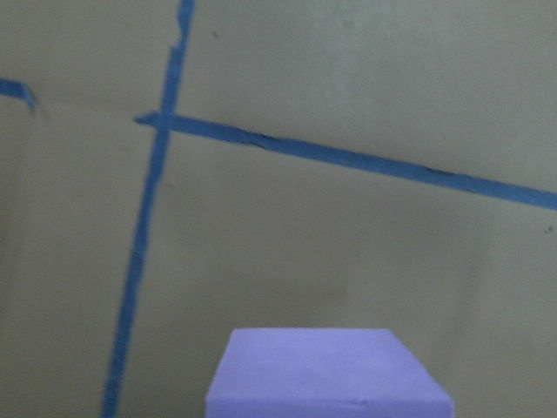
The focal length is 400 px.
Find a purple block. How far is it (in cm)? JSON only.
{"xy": [277, 372], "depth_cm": 14.7}
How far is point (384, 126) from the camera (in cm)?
25.4
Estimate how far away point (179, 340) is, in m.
0.257
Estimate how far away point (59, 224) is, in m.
0.259
